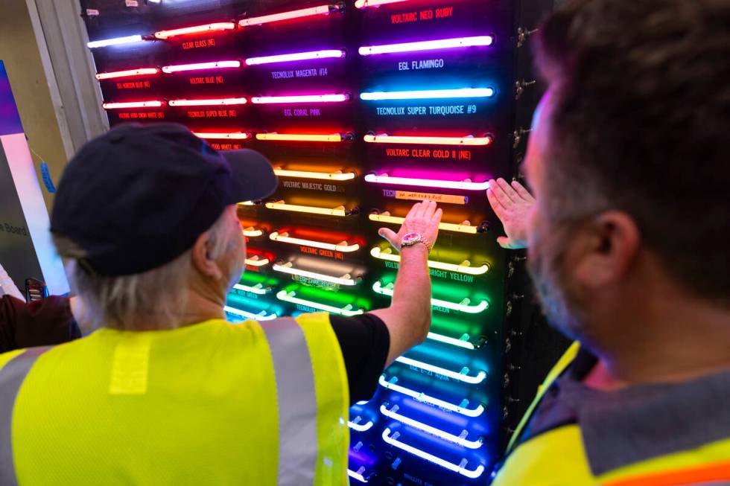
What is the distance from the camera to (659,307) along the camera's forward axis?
0.71m

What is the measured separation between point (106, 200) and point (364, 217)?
1503 mm

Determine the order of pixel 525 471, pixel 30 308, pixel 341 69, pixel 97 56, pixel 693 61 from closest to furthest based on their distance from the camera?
pixel 693 61, pixel 525 471, pixel 30 308, pixel 341 69, pixel 97 56

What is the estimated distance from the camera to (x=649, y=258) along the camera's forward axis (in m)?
0.69

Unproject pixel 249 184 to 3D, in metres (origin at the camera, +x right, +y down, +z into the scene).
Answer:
(-0.33, -0.17, 1.39)

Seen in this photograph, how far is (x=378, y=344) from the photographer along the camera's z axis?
1.41 metres

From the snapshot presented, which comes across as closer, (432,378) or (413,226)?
(413,226)

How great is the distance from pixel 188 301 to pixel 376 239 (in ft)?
4.39

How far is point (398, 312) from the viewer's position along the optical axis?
1597 mm

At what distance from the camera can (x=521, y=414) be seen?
2.47m

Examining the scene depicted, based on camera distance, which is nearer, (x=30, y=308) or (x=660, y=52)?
(x=660, y=52)

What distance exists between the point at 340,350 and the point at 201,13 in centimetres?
207

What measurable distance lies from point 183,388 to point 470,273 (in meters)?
1.35

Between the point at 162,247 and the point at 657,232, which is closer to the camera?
the point at 657,232

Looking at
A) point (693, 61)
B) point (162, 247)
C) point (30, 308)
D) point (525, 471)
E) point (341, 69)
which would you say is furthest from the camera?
point (341, 69)

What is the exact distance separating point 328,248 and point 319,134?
0.58 m

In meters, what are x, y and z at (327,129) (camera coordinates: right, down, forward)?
(-0.19, -0.56, 2.43)

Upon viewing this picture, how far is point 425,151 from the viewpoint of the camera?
7.03 ft

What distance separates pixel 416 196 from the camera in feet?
7.29

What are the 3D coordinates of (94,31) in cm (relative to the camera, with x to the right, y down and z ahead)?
(-168, -132, 304)

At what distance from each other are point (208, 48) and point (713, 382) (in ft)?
8.64

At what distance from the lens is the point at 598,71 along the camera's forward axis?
67cm

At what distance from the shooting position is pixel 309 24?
2.24 metres
